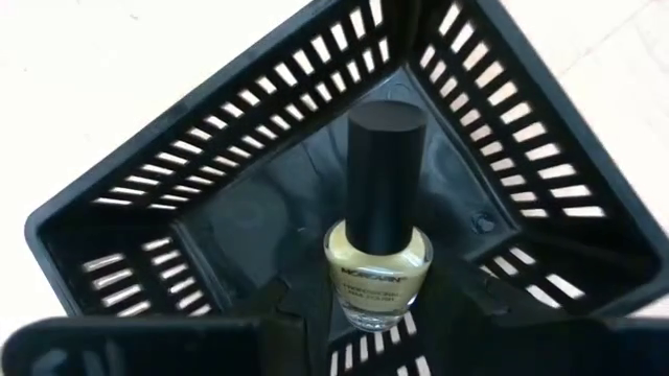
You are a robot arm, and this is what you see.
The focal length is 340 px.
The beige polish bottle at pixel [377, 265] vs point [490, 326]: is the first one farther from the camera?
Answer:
yes
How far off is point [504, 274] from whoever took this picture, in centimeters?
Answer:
12.6cm
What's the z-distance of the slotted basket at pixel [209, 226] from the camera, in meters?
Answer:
0.156m
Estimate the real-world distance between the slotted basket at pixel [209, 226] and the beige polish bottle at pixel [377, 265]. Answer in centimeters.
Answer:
10.3cm
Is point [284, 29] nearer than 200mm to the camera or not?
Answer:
yes
